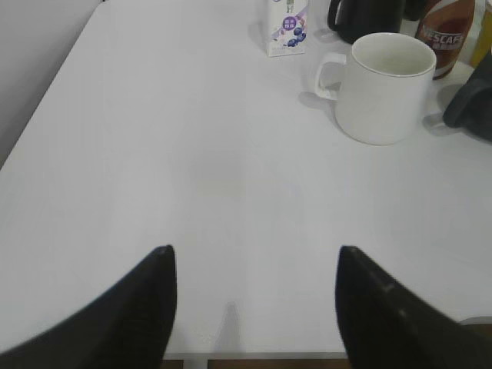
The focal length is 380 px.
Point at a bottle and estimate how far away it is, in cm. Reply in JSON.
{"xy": [444, 26], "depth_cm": 43.9}
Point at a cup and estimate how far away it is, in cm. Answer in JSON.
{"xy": [390, 67], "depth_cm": 42.5}
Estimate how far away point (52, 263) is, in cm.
32.4
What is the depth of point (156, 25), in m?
0.600
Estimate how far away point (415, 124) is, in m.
0.413
